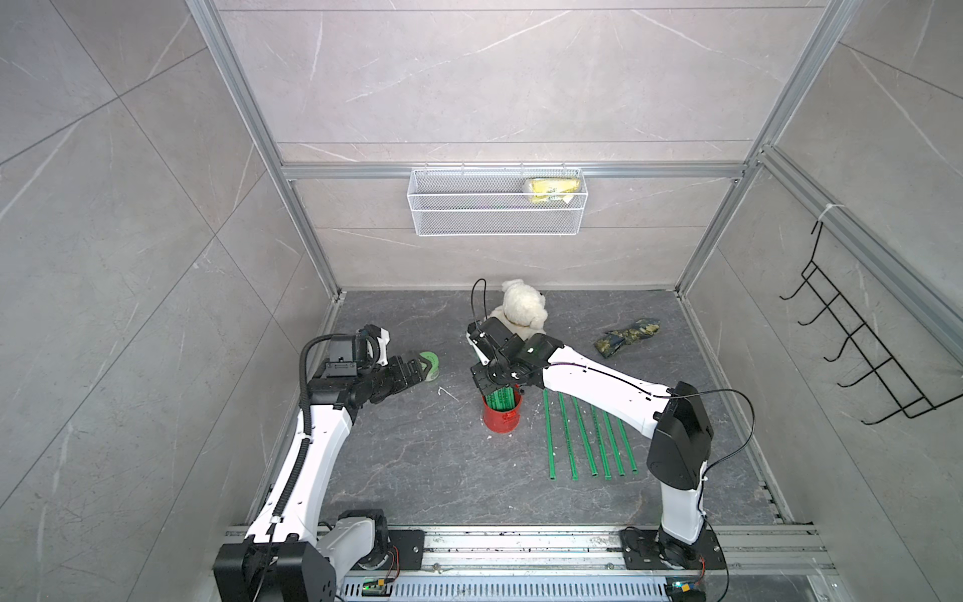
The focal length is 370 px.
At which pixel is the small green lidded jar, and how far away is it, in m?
(431, 356), 1.002 m
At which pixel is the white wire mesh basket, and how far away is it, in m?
(547, 201), 0.908 m
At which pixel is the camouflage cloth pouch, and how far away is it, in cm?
(607, 346), 106.7 cm
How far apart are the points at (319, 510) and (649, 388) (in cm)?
46.3
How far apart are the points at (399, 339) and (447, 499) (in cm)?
48.3
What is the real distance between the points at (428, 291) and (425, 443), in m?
0.522
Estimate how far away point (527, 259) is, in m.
1.179
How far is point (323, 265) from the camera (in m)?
1.164
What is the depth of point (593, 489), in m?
0.829
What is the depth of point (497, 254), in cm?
115.7
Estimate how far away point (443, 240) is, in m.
1.116
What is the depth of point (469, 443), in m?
0.898
